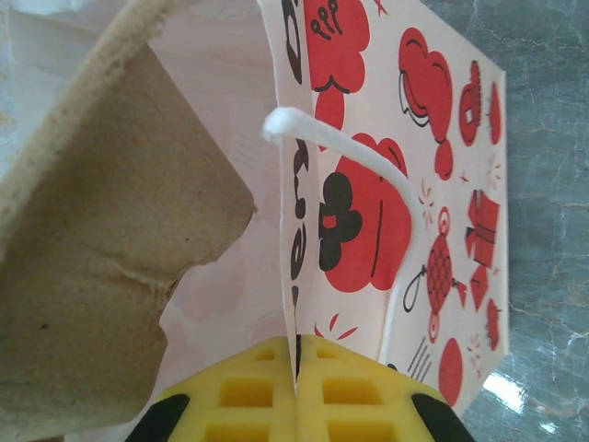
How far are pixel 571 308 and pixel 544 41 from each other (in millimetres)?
208

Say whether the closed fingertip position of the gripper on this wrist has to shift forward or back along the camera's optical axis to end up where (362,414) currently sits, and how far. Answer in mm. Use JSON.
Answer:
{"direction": "back", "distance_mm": 35}

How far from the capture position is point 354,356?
0.077 meters

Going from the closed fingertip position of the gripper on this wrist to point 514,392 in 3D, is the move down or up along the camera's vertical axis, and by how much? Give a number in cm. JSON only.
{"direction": "down", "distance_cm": 10.8}

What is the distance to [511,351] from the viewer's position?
0.959 ft

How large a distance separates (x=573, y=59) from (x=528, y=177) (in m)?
0.092

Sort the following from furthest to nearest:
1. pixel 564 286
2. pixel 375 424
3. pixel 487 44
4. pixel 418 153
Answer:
pixel 487 44, pixel 564 286, pixel 418 153, pixel 375 424

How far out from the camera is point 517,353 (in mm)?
290

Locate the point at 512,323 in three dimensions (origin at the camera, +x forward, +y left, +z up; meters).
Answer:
(0.292, -0.175, -0.087)

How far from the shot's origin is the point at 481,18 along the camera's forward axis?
0.991 feet

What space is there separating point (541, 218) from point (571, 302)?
0.067m

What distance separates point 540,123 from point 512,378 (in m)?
0.206

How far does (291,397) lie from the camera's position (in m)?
0.063

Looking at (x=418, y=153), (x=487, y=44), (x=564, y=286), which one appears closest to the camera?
(x=418, y=153)

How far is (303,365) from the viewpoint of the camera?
73 millimetres

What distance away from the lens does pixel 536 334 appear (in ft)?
0.930

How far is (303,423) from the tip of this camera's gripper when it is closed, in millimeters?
37

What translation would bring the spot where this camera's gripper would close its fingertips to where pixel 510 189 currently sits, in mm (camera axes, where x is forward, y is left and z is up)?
(199, -173, 59)

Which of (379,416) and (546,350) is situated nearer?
(379,416)

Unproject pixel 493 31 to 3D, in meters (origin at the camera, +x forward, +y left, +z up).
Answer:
(0.298, -0.163, 0.156)

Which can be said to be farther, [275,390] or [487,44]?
[487,44]

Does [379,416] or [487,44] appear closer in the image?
[379,416]

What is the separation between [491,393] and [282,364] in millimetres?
303

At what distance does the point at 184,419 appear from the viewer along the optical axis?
0.185ft

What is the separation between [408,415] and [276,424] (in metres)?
0.021

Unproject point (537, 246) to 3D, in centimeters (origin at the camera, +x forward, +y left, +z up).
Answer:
(28.3, -18.9, -2.2)

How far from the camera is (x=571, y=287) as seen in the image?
0.271 m
